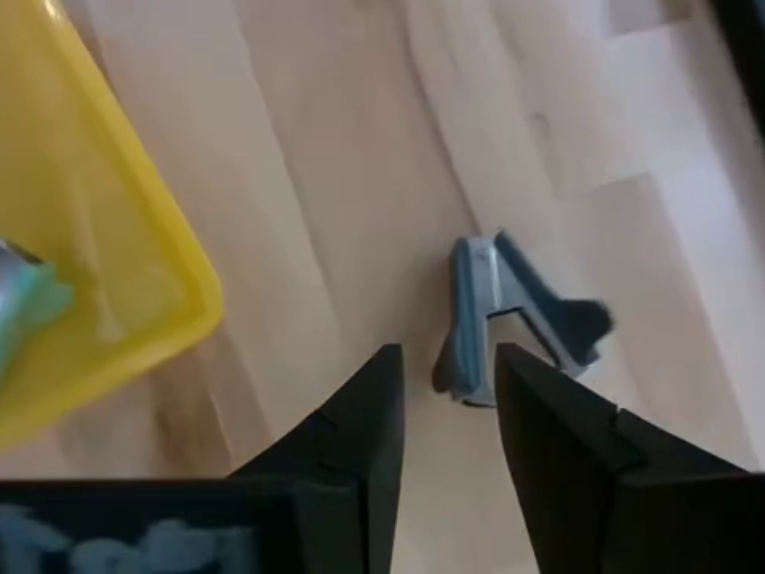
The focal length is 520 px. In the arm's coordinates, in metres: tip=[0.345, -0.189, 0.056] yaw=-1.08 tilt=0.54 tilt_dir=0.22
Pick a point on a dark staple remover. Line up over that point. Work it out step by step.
Dark staple remover: at (474, 303)
Spot straight below the gripper: (411, 370)
Offset right in the image ≈ 0.017 m
Offset up in the image ≈ 0.021 m
Image right, in the arm's axes = (cos(yaw), sin(yaw)) = (cos(-1.08), sin(-1.08)) = (0.471, -0.882)
Image up, in the arm's axes = (-sin(yaw), cos(yaw)) = (0.882, 0.471)
Move = offset right × image right + offset up × image up = 0.017 × (0.471, -0.882) + 0.021 × (0.882, 0.471) = (0.027, -0.005) m
Goal = tip + move = (0.345, -0.189) + (0.027, -0.005) = (0.372, -0.194) m
Length of the move = √(0.027² + (-0.005)²) = 0.027 m
Lined up before moving (within 0.02 m)? 0.027 ≥ 0.02, so no
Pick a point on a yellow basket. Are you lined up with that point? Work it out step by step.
Yellow basket: at (48, 254)
Spot straight below the gripper: (411, 370)
Offset right in the image ≈ -0.108 m
Offset up in the image ≈ 0.033 m
Image right, in the arm's axes = (cos(yaw), sin(yaw)) = (cos(-1.08), sin(-1.08)) = (0.471, -0.882)
Image up, in the arm's axes = (-sin(yaw), cos(yaw)) = (0.882, 0.471)
Move = offset right × image right + offset up × image up = -0.108 × (0.471, -0.882) + 0.033 × (0.882, 0.471) = (-0.022, 0.111) m
Goal = tip + move = (0.345, -0.189) + (-0.022, 0.111) = (0.323, -0.078) m
Length of the move = √((-0.022)² + 0.111²) = 0.113 m
Lined up (within 0.02 m)? 0.113 ≥ 0.02, so no
